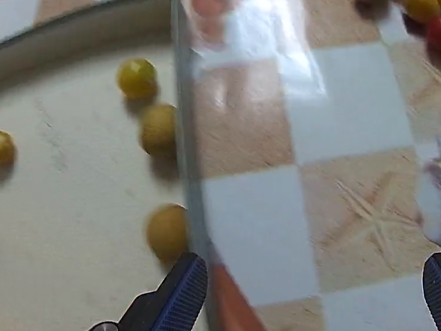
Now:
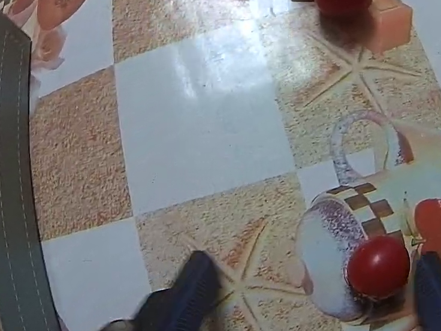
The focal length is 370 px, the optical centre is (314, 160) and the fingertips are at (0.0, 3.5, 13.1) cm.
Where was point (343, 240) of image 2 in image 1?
out of view
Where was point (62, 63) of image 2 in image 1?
[225, 47]
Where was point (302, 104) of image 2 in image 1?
[416, 102]
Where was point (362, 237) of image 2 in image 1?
out of view
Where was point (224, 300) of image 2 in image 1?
[363, 227]
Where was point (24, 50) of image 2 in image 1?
[185, 29]
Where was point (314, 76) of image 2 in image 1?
[423, 85]
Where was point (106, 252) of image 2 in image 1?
[271, 189]
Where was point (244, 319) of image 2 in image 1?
[376, 241]
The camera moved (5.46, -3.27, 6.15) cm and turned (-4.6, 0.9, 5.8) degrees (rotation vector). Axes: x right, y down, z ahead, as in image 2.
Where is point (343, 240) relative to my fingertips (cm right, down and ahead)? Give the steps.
Match in image 1: out of view, so can't triangulate
Estimated depth: about 12.5 cm
Right of the camera = (x - centre x) * depth / focal length = (343 - 314) * 12.5 / 370 = 1.0 cm
Down from the camera = (y - centre y) * depth / focal length = (240 - 160) * 12.5 / 370 = 2.7 cm
Offset = (right, down, depth) - fingertips = (1.0, 2.7, 12.5) - (0.0, 3.5, 13.1) = (1.0, -0.8, -0.6) cm
Would closing now pinch that exact spot? yes
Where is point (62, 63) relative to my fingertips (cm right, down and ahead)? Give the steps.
Match in image 1: (225, 47)
Lens distortion: too large to triangulate
Estimated depth: about 13.9 cm
Right of the camera: about -11.8 cm
Down from the camera: about -4.5 cm
Offset = (right, down, depth) - fingertips = (-11.8, -4.5, 13.9) - (0.0, 3.5, 13.1) = (-11.8, -8.0, 0.8) cm
Would closing now pinch that exact spot? no
